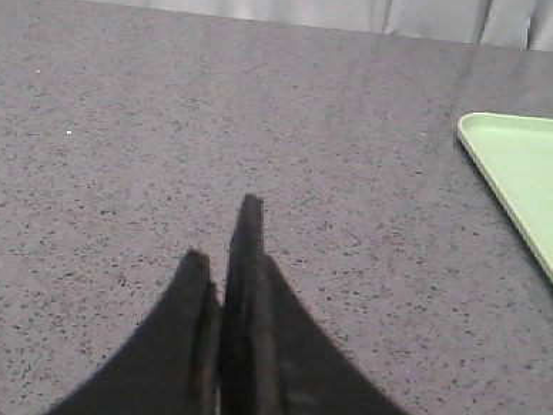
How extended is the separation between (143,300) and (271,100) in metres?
0.271

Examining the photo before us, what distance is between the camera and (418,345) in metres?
0.377

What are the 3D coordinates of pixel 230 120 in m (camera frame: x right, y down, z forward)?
(-0.037, -0.069, 0.553)

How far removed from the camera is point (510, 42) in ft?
2.610

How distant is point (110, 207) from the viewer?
433 mm

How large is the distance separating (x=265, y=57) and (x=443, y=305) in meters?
0.347

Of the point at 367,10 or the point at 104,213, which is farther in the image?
the point at 367,10

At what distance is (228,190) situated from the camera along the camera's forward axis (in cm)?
46.9

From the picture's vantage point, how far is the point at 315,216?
461mm

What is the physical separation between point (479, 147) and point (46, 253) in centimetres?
35.1

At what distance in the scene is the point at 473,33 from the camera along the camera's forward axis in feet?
2.573

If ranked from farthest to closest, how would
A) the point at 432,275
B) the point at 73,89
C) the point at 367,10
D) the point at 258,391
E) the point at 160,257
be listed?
the point at 367,10, the point at 73,89, the point at 432,275, the point at 160,257, the point at 258,391

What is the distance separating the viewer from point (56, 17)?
2.204ft

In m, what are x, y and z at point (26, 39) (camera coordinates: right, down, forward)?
(-0.229, -0.154, 0.620)

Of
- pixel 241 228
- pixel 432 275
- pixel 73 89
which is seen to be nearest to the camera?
pixel 241 228

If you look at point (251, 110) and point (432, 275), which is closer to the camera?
point (432, 275)

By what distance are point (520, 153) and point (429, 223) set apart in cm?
14.6

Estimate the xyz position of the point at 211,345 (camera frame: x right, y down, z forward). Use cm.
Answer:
(-1.0, 2.0, 10.5)

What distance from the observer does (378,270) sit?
423 millimetres

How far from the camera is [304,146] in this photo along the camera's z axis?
536 mm

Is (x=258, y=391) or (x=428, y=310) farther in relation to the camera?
(x=428, y=310)

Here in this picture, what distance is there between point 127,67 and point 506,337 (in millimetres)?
381

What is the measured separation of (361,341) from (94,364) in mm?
135
